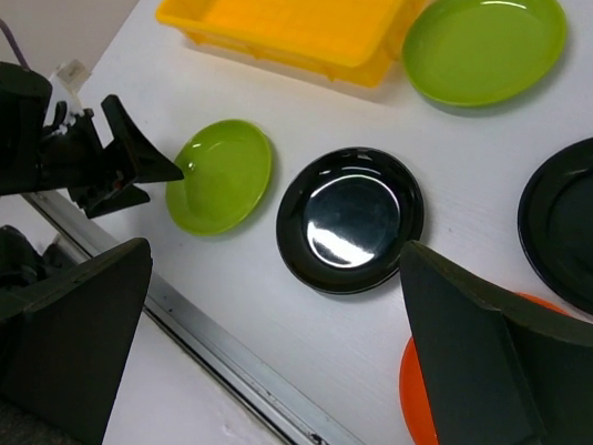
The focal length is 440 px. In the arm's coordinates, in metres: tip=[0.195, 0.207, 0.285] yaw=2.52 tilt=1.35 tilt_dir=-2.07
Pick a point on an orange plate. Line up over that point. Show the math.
Orange plate: at (411, 390)
Where the gripper would land: (433, 341)
Gap right in the image ≈ -0.019 m
Gap up in the image ≈ -0.037 m
Image right, in the arm's axes = (cos(yaw), sin(yaw)) = (cos(2.52), sin(2.52)) = (-0.813, 0.582)
Image up, in the arm's axes = (-sin(yaw), cos(yaw)) = (-0.582, -0.813)
Move = gap right × image right + gap up × image up = -0.019 × (-0.813, 0.582) + (-0.037) × (-0.582, -0.813) = (0.037, 0.019) m
Goal = tip + move = (0.195, 0.207) + (0.037, 0.019) = (0.232, 0.226) m
Length of the move = √(0.037² + 0.019²) = 0.042 m
Lined up to begin with (within 0.02 m)? 0.042 ≥ 0.02, so no
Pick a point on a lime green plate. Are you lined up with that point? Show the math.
Lime green plate: at (483, 43)
Where the gripper would land: (433, 341)
Gap right in the image ≈ 0.090 m
Gap up in the image ≈ 0.282 m
Image right, in the arm's axes = (cos(yaw), sin(yaw)) = (cos(2.52), sin(2.52)) = (-0.813, 0.582)
Image up, in the arm's axes = (-sin(yaw), cos(yaw)) = (-0.582, -0.813)
Move = gap right × image right + gap up × image up = 0.090 × (-0.813, 0.582) + 0.282 × (-0.582, -0.813) = (-0.237, -0.177) m
Goal = tip + move = (0.195, 0.207) + (-0.237, -0.177) = (-0.042, 0.030) m
Length of the move = √((-0.237)² + (-0.177)²) = 0.296 m
Lined up (within 0.02 m)? 0.296 ≥ 0.02, so no
